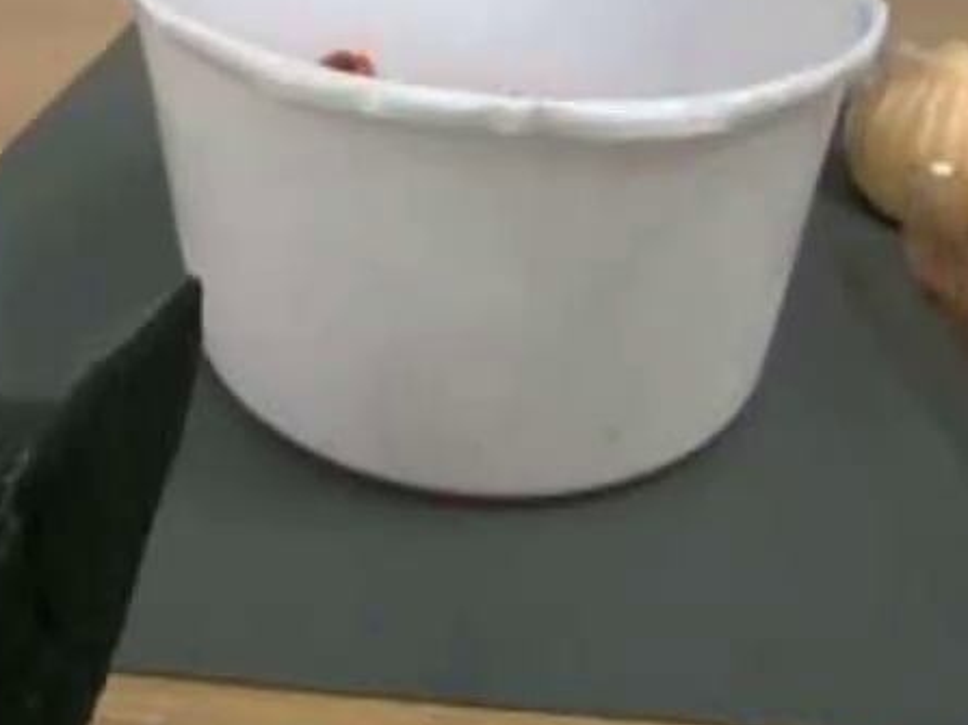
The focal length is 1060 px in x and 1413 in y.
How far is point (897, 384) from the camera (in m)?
0.345
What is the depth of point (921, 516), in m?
0.292
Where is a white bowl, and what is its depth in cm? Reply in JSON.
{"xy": [496, 260], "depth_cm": 24.9}
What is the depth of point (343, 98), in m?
0.228
